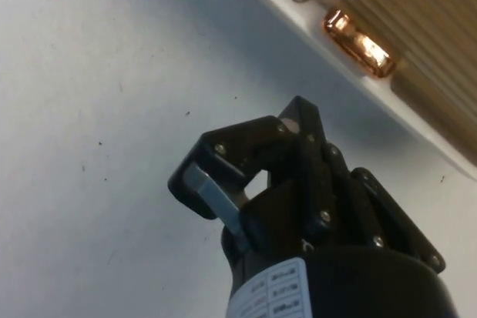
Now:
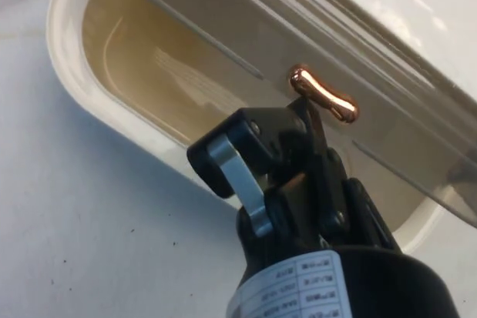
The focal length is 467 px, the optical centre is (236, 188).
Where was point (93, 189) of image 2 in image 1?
[141, 52]
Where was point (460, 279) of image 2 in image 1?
out of view
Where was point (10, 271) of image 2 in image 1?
[30, 149]
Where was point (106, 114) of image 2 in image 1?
out of view
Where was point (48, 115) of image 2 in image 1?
out of view
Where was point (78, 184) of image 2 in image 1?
[122, 42]
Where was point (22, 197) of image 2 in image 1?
[47, 52]
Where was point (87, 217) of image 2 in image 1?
[131, 89]
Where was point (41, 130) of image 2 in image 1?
out of view
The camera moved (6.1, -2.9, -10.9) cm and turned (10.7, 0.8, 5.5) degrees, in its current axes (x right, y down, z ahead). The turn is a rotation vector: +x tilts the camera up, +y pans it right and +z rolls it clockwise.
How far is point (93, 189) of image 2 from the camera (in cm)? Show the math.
Same point in image 1: (141, 52)
Lens distortion: small
Without the rotation = (141, 52) rotated by (-10.7, -0.8, -5.5) degrees = (129, 152)
Shift in y = 152 - 189 = -37 px
Pixels from centre = 152 - 188 = -36 px
Depth = (focal length × move down - pixels from centre × move ahead) / shift = (467 × (-2.9) - (-36) × (-10.9)) / (-37) = (-1354.3 - 392.4) / (-37) = -1746.7 / (-37) = 47.2 cm
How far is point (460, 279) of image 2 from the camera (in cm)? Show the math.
Same point in image 1: out of view, so can't triangulate
Estimated depth ≈ 55.4 cm
